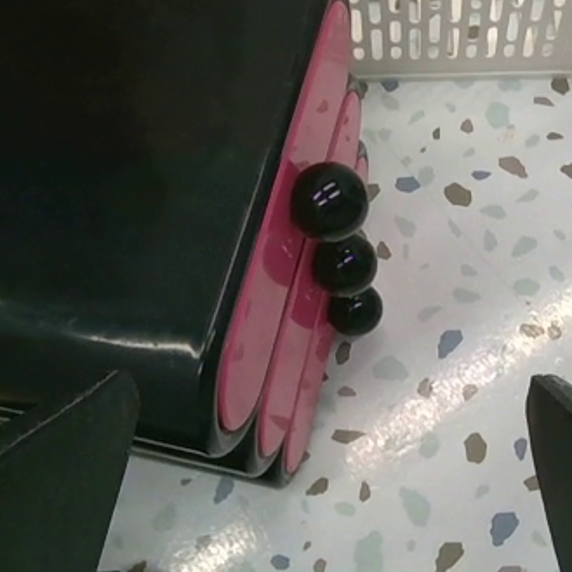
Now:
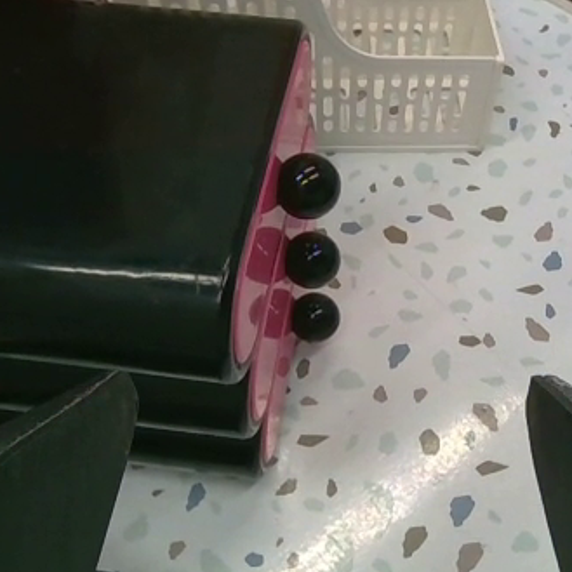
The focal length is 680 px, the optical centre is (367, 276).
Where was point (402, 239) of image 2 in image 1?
[465, 200]
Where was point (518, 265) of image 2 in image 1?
out of view
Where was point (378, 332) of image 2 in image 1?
[428, 315]
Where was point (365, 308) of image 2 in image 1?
[416, 285]
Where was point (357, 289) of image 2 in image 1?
[409, 261]
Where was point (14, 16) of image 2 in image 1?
out of view
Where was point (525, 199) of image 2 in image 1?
out of view
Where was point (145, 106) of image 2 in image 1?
[130, 106]
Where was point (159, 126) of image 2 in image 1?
[144, 135]
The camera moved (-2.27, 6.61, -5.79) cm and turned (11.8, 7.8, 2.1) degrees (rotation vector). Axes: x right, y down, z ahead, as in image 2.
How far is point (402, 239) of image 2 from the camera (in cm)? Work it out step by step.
Match in image 1: (465, 200)
Lens distortion: small
Without the rotation = (465, 200) rotated by (-11.8, -7.8, -2.1) degrees = (371, 339)
Parallax in y = 339 − 239 = 100 px
Pixels from centre = 339 − 276 = 63 px
Depth = (focal length × move down − pixels from centre × move ahead) ÷ parallax = (680 × 6.61 − 63 × (-5.79)) ÷ 100 = (4494.8 − (-364.77)) ÷ 100 = 4859.57 ÷ 100 = 48.6 cm
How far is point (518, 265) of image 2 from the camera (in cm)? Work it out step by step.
Match in image 1: out of view, so can't triangulate
Depth ≈ 47.7 cm
